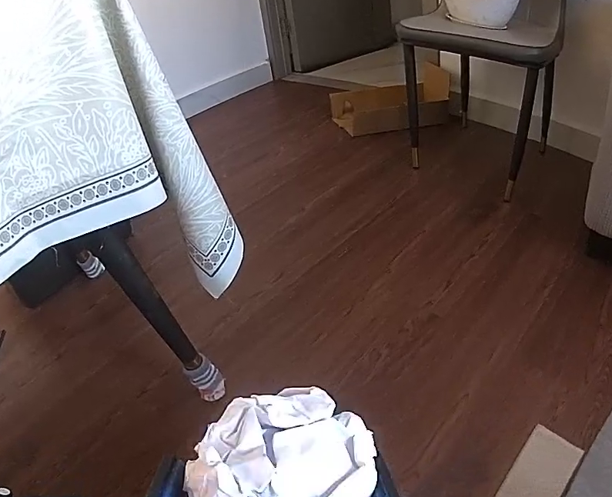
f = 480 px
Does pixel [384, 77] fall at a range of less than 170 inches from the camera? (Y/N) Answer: Y.
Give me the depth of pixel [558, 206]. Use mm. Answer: 1184 millimetres.
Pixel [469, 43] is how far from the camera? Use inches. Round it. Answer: 41 inches.
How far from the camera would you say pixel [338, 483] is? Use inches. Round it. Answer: 4 inches.
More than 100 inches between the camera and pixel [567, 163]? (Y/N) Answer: N.
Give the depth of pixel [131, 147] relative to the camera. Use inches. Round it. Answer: 17 inches.
